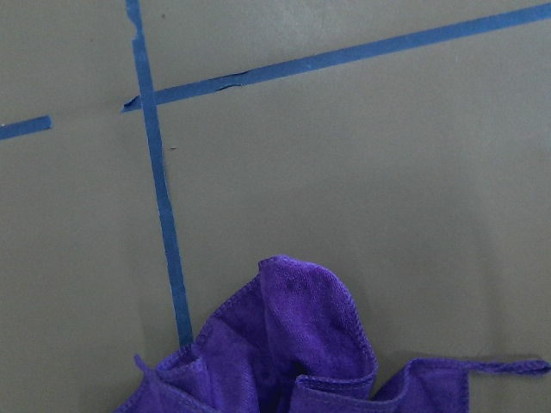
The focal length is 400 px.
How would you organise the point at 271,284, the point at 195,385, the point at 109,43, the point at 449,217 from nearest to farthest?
the point at 195,385
the point at 271,284
the point at 449,217
the point at 109,43

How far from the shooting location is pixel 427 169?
259mm

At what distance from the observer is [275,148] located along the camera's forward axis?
268mm

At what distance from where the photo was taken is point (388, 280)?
25.7 cm

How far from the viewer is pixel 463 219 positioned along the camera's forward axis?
10.04 inches

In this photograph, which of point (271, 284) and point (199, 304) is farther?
point (199, 304)

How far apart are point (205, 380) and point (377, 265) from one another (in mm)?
126

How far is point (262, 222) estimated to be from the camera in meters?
0.266

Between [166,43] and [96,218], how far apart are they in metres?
0.131

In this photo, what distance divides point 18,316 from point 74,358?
5.0 cm

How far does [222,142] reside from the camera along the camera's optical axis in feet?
0.889

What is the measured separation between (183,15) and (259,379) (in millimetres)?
248

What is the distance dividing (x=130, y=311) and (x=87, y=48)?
188mm

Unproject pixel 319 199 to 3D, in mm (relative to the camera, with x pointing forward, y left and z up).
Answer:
(264, -29, 4)

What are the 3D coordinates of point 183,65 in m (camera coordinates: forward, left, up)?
(0.277, 0.064, 0.097)

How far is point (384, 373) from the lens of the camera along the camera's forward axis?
9.98 inches

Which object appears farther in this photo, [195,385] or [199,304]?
[199,304]

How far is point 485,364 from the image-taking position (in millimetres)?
247

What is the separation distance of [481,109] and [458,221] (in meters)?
0.075

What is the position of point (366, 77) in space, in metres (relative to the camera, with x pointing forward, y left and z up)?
(0.266, -0.060, 0.085)

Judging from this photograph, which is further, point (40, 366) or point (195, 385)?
point (40, 366)

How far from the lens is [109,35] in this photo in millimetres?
282

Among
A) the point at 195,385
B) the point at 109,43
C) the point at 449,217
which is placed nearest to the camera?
the point at 195,385
